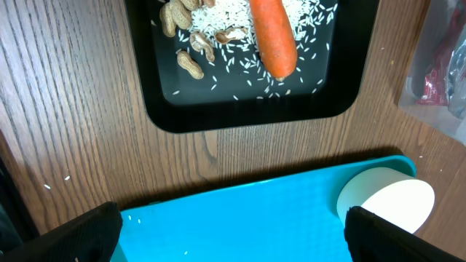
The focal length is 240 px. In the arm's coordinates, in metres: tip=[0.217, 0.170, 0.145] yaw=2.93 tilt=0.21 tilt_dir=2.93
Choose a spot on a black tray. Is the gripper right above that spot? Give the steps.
Black tray: at (202, 109)
Going straight down, the gripper lands at: (200, 99)
Gap right in the picture ≈ 0.001 m
Gap up in the picture ≈ -0.010 m
Picture right, in the arm's axes = (cos(yaw), sin(yaw)) = (cos(2.93), sin(2.93)) = (-0.978, 0.210)
Picture up, in the arm's axes = (-sin(yaw), cos(yaw)) = (-0.210, -0.978)
Move = gap right × picture right + gap up × picture up = 0.001 × (-0.978, 0.210) + (-0.010) × (-0.210, -0.978) = (0.001, 0.010) m
Target = tip + move = (0.217, 0.170) + (0.001, 0.010) = (0.218, 0.180) m
Length of the move = √(0.001² + 0.010²) = 0.010 m
Lined up (within 0.02 m)? 0.010 < 0.02, so yes
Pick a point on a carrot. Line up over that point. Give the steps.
Carrot: at (274, 32)
Going straight down, the gripper lands at: (200, 99)
Gap right in the picture ≈ 0.059 m
Gap up in the picture ≈ 0.061 m
Picture right, in the arm's axes = (cos(yaw), sin(yaw)) = (cos(2.93), sin(2.93)) = (-0.978, 0.210)
Picture up, in the arm's axes = (-sin(yaw), cos(yaw)) = (-0.210, -0.978)
Move = gap right × picture right + gap up × picture up = 0.059 × (-0.978, 0.210) + 0.061 × (-0.210, -0.978) = (-0.071, -0.047) m
Target = tip + move = (0.217, 0.170) + (-0.071, -0.047) = (0.146, 0.123) m
Length of the move = √((-0.071)² + (-0.047)²) = 0.085 m
Lined up before the move (within 0.02 m)? 0.085 ≥ 0.02, so no
